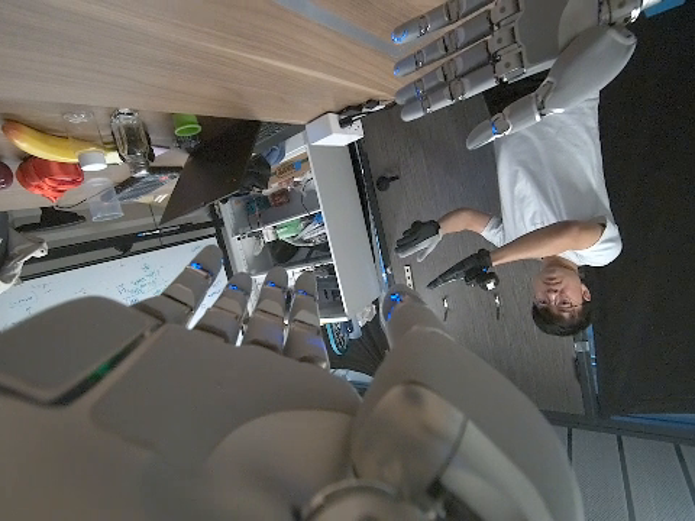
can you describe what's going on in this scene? a robot with grey humanoid hands is at a wooden table in a workspace, and the view is turned on its side. a person in a white t-shirt and dark gloves stands nearby. there's fruit and other clutter around, plus shelves and a whiteboard in the background.
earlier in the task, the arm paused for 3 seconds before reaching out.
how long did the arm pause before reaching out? 3 seconds
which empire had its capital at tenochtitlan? the aztec empire
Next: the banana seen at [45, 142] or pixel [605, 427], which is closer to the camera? banana seen at [45, 142]
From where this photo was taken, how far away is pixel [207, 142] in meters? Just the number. 0.75
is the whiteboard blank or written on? it's written on, with some greenish marker scribbles.
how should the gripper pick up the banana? hold it gently around the middle with light pressure so it doesn't bruise.
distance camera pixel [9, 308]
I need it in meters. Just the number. 1.27
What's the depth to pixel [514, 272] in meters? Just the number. 1.69
